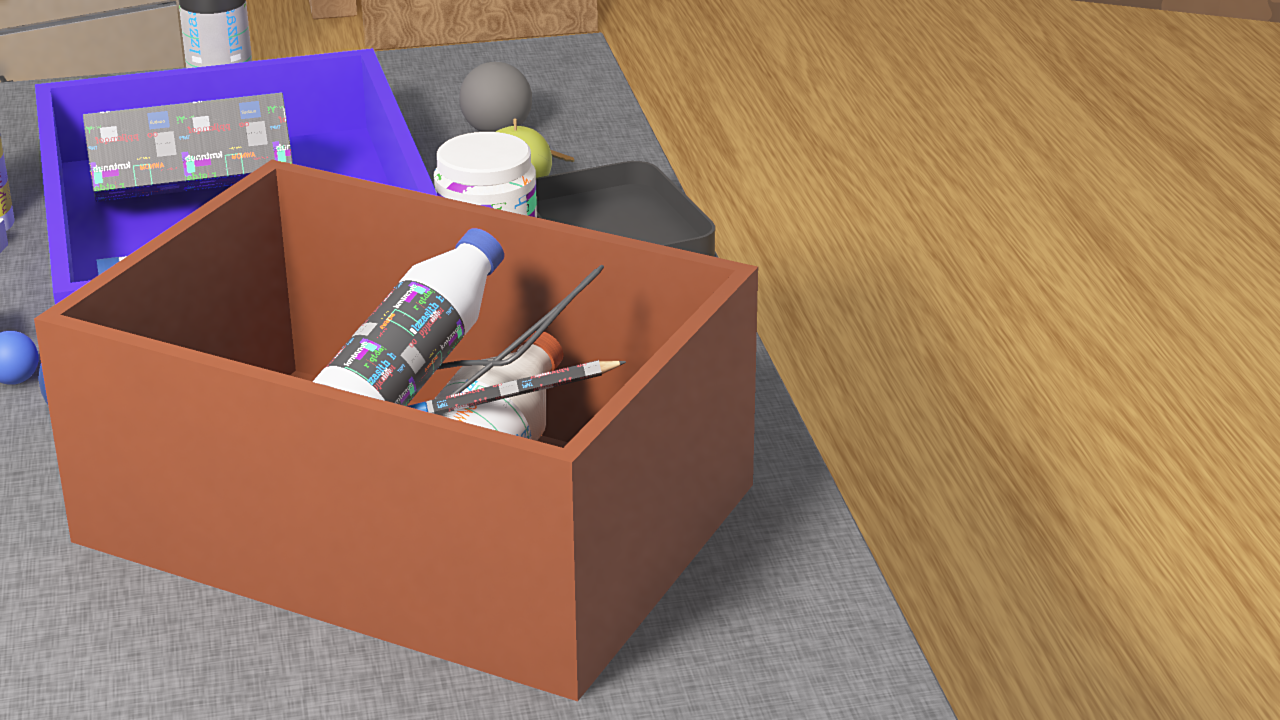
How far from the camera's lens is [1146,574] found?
8.975 ft

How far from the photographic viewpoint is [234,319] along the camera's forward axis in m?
1.556

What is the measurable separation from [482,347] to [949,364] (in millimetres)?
1725

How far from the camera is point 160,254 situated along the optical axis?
146.0cm

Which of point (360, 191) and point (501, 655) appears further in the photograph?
point (360, 191)

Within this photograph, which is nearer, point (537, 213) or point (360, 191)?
point (360, 191)

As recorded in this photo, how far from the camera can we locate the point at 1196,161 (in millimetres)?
3773

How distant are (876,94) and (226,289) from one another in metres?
2.630

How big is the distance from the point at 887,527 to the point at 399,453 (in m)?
1.618

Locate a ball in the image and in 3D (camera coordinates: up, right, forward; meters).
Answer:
[495, 97], at (0.236, -0.130, 1.974)

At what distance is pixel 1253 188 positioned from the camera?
12.076ft

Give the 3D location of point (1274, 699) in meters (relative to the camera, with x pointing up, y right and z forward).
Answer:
(-0.390, 0.729, 2.524)

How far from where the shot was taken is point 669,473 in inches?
53.80

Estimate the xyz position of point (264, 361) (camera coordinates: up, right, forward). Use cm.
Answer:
(-0.1, -27.4, 160.4)

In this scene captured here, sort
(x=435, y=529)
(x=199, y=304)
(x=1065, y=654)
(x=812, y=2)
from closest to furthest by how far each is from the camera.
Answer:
(x=435, y=529) < (x=199, y=304) < (x=1065, y=654) < (x=812, y=2)

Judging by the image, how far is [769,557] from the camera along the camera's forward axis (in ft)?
4.724

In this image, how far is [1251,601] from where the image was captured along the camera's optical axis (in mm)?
2686

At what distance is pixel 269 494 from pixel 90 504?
6.07 inches
